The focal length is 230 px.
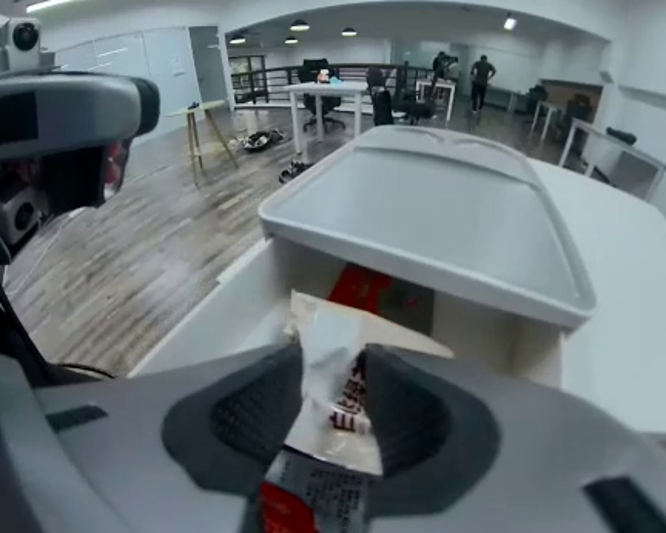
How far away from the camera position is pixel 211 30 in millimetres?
3244

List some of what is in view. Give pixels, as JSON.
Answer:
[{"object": "packet", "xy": [338, 408]}]

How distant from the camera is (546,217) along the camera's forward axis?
0.407 ft

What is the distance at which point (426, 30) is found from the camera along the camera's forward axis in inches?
123.11

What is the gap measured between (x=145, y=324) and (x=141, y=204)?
148.3 cm

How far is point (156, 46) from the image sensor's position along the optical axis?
2.67m

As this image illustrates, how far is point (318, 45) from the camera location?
3.69m

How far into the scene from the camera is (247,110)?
4.35 meters

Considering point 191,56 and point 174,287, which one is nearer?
point 174,287

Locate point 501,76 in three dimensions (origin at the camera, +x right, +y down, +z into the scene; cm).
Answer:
(382.9, -410.1, 340.7)

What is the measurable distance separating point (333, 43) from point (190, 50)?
10.394ft

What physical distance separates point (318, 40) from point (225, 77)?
2.31m

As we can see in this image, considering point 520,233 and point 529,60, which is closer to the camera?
point 520,233

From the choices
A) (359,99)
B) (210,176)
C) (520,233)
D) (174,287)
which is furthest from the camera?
(210,176)

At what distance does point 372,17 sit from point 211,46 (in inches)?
143.76

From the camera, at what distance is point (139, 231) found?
1.51 metres

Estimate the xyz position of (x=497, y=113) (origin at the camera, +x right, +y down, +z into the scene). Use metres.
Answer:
(4.093, -3.635, 4.205)

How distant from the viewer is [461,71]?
142.61 inches
